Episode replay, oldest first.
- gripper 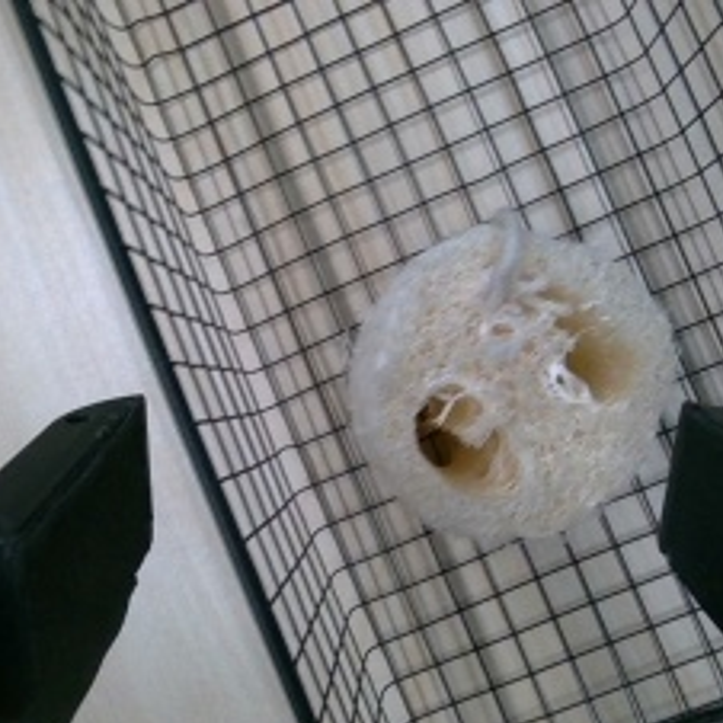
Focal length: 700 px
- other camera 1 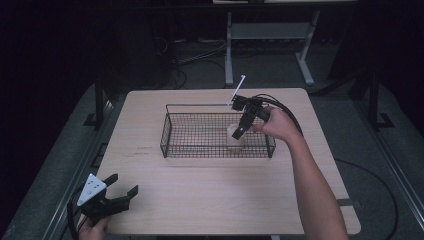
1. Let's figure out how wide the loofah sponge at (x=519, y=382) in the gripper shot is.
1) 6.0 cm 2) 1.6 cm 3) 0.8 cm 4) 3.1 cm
1
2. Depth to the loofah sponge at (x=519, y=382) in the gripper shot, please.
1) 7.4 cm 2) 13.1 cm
2
